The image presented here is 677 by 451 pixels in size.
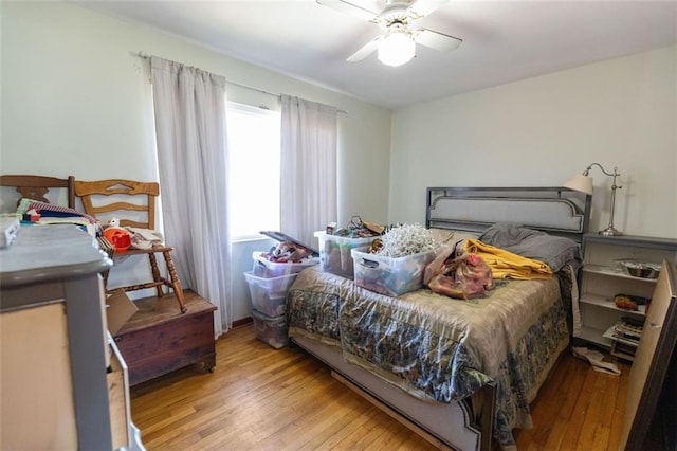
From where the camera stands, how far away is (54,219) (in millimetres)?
1622

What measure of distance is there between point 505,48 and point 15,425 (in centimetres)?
312

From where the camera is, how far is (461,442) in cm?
140

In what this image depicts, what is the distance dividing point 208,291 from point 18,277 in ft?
6.96

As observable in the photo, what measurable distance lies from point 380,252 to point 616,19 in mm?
2152

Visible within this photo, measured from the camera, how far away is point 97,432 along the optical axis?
0.53 meters

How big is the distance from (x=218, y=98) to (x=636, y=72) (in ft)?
11.1

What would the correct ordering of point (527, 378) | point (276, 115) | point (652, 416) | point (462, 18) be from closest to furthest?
point (652, 416)
point (527, 378)
point (462, 18)
point (276, 115)

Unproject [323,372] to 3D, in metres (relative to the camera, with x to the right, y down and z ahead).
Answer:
(-0.11, 1.06, 2.17)

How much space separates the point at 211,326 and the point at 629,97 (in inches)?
147

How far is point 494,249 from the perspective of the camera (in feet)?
7.92

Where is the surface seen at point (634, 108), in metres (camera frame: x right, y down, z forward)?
(2.41, -0.95, 2.43)

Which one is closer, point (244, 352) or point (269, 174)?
point (244, 352)

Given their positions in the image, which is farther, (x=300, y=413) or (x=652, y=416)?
(x=300, y=413)

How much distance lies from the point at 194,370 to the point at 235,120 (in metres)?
2.07

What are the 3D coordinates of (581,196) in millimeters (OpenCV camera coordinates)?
(2141, -256, 2631)

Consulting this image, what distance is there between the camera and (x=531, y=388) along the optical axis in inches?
64.7

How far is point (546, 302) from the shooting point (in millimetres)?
2006

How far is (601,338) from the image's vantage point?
96.4 inches

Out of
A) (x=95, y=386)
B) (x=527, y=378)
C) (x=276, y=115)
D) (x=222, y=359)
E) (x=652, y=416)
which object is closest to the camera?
(x=95, y=386)

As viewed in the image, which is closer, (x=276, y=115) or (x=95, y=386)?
(x=95, y=386)

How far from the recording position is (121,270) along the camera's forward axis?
7.11ft

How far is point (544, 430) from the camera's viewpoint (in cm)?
165
